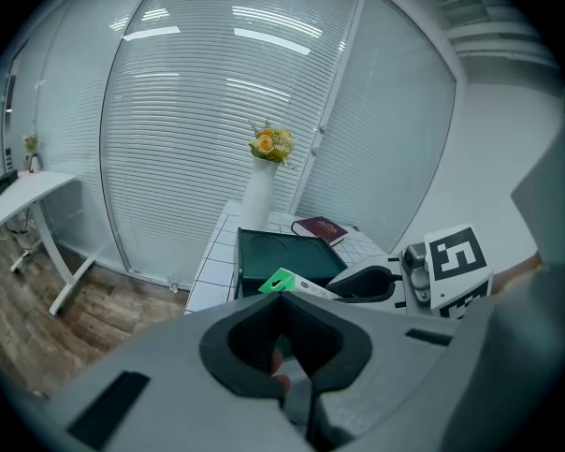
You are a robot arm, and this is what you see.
The distance from the camera to the spot at pixel 247,115 is 48.9 centimeters.
The distance from the camera to the spot at pixel 377,281 is 17.4 centimeters.
The distance from the camera to the spot at pixel 246,240 is 29.9 centimeters.
The distance from the camera to the spot at pixel 297,119 is 53.1 centimeters.
The distance from the camera to the spot at pixel 274,153 is 33.5 centimeters.
The distance from the camera to the spot at pixel 197,245 is 73.2 centimeters.
A straight line from the spot at pixel 247,115 to the spot at pixel 245,104 would be 5.0 centimeters long.
